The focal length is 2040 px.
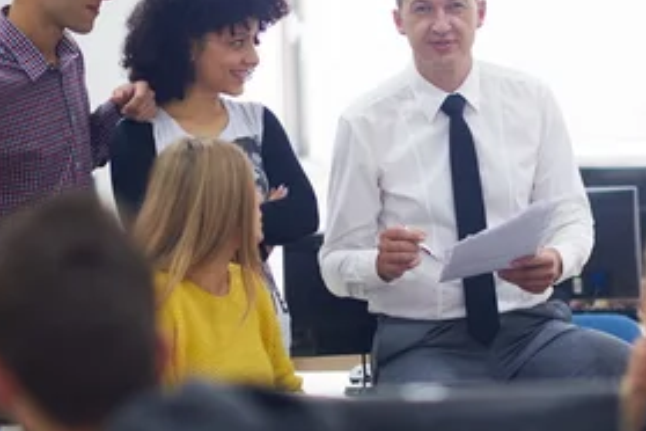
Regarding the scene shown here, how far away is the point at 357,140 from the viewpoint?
477 centimetres

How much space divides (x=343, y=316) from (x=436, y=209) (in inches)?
18.5

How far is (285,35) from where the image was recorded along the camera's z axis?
935cm

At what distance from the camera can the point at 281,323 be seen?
185 inches

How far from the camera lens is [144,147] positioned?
4.85m

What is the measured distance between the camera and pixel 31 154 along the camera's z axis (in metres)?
4.88

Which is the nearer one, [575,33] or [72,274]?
[72,274]

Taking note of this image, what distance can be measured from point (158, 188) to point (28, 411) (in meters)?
2.39

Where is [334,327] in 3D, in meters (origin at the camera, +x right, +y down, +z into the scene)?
(0.03, 0.28, 5.07)

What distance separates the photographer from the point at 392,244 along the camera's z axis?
4.45 metres

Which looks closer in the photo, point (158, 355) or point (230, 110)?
point (158, 355)

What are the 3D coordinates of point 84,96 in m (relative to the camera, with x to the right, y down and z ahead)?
(-0.59, -0.30, 5.09)

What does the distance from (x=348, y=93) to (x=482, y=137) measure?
15.1ft

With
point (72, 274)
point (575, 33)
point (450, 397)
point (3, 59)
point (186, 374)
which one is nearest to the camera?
point (72, 274)

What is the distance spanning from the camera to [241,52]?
4934 mm

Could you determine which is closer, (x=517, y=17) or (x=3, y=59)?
(x=3, y=59)

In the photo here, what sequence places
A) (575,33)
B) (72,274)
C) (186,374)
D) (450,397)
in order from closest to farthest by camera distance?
(72,274) → (450,397) → (186,374) → (575,33)

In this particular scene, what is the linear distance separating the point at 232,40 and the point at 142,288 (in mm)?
3203

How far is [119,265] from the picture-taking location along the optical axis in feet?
5.79

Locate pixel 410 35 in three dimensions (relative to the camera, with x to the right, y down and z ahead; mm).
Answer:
(208, -423, 4813)

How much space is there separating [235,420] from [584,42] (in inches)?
296

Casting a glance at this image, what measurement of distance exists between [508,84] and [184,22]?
0.79 m

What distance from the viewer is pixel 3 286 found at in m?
1.76
